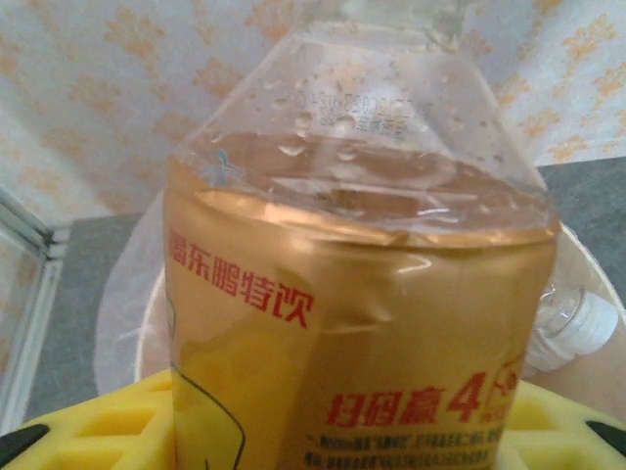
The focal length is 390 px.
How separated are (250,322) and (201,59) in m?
0.423

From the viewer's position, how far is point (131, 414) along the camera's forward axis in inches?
2.74

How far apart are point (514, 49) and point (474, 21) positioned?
72mm

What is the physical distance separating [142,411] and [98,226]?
24.50 inches

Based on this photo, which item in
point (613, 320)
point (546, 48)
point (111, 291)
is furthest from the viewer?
point (546, 48)

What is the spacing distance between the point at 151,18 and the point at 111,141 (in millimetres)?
184

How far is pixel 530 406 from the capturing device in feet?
0.229

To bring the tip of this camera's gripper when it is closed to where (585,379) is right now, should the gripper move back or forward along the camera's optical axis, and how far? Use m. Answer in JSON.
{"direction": "forward", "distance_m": 0.111}

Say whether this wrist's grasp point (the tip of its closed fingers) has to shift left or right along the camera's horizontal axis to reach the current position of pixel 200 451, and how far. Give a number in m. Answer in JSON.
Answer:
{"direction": "left", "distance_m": 0.019}

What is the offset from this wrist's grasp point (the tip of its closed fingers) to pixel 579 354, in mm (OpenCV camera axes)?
(148, 31, 116)

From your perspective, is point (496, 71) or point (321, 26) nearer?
point (321, 26)

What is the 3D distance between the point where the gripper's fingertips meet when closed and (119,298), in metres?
0.168

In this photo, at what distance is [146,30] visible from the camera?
0.380m

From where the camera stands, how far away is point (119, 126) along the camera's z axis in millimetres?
476

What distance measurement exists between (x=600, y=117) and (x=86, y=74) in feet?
2.208

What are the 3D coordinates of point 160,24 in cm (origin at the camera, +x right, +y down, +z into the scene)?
(-14.6, -20.8, 37.7)

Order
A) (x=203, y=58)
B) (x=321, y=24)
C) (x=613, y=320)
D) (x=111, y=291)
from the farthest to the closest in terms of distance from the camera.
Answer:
1. (x=203, y=58)
2. (x=321, y=24)
3. (x=111, y=291)
4. (x=613, y=320)

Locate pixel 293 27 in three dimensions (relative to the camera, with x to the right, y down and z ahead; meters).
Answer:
(-0.015, -0.213, 0.393)

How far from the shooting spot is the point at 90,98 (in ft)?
1.433

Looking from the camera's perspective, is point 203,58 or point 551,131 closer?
point 203,58

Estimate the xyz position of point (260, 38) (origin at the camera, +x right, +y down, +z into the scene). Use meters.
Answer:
(-0.050, -0.206, 0.399)

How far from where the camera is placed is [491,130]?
1.607ft

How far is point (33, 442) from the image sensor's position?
0.202ft

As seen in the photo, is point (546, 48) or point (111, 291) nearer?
point (111, 291)

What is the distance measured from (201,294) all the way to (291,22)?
0.398 meters

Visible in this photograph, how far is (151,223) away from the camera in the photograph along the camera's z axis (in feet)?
0.779

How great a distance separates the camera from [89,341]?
514 millimetres
